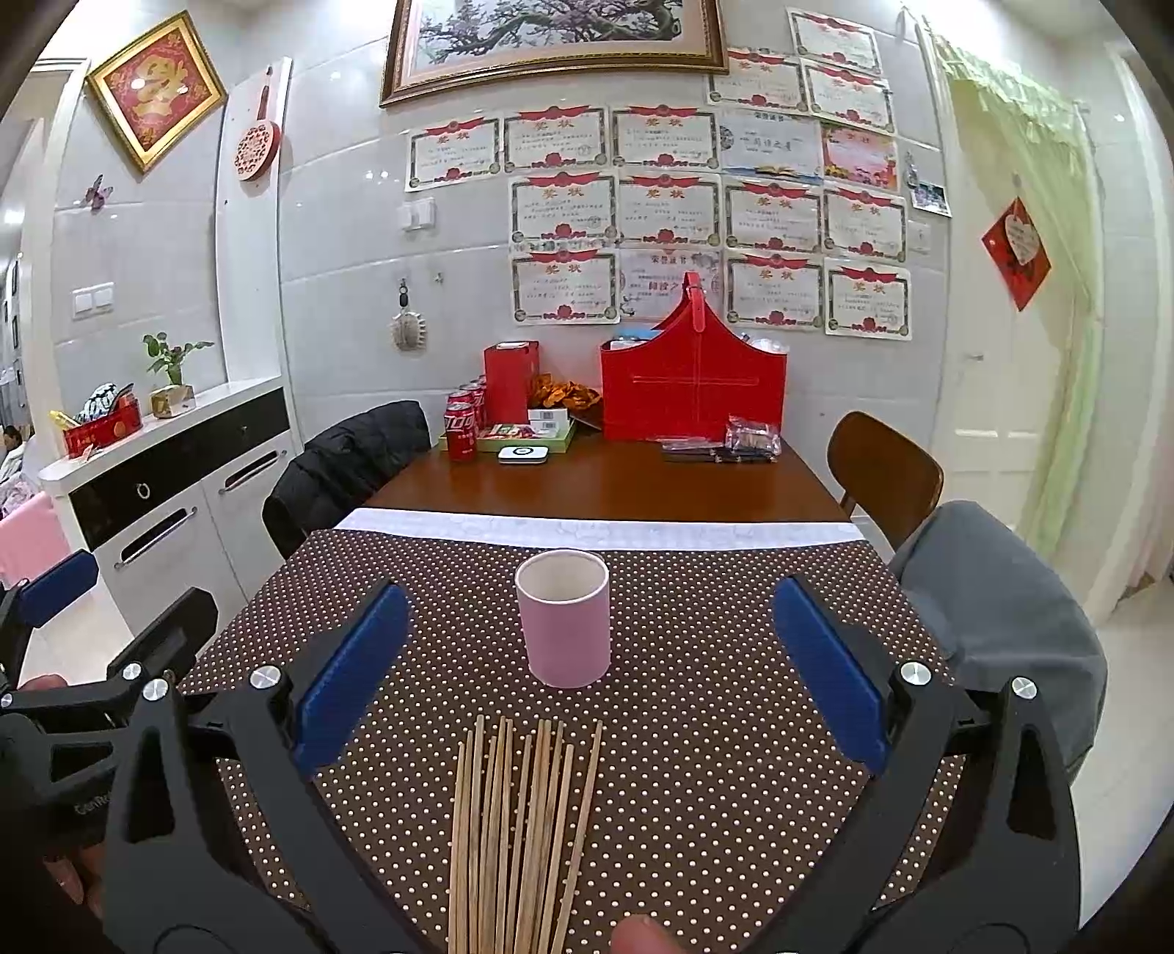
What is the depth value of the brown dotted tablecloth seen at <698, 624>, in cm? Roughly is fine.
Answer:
45 cm
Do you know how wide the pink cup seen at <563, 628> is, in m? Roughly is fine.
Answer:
0.08 m
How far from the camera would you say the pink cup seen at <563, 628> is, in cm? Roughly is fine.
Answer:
35 cm
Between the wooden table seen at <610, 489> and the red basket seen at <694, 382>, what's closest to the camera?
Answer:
the wooden table
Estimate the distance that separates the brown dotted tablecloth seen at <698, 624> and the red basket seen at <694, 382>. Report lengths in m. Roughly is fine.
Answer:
0.60 m
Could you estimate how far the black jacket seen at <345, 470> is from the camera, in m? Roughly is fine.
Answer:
0.80 m
